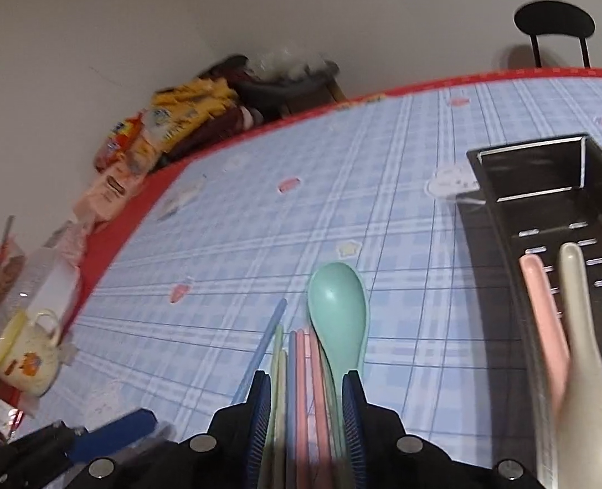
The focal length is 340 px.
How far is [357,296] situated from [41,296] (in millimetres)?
445

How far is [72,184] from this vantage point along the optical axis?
0.738 metres

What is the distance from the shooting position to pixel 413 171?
287 mm

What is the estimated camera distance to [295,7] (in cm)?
100.2

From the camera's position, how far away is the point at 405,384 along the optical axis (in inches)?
6.17

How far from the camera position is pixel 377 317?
7.70 inches

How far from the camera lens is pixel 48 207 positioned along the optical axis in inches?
26.65

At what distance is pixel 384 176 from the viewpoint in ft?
0.987

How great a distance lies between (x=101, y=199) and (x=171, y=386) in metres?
0.626

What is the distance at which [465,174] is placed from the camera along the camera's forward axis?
253 millimetres

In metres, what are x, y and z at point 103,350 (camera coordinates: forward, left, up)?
(0.319, 0.221, -0.110)

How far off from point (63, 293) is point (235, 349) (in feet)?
1.202

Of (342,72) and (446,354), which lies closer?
(446,354)

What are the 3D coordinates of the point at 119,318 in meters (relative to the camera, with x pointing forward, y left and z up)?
(0.349, 0.211, -0.079)

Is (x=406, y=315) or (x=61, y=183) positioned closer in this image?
(x=406, y=315)

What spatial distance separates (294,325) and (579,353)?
0.564 feet

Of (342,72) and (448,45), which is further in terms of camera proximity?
(342,72)
